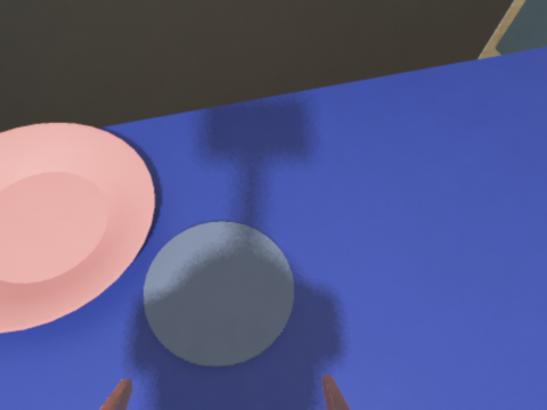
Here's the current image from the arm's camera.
What lateral offset separates the plate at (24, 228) from the gripper's fingertips? I need it in inches. Digits only. Use signs: + is left. +5.4
What two moves in the plane normal to the approach direction would put the TCP in line with the surface at (283, 155)? I need it in inches. Digits only. Use signs: + is left and up. [-1.3, +1.8]
Project the fingertip-to-plate vector onto the approach axis: how long is it? I need it in inches. Digits only. 4.8
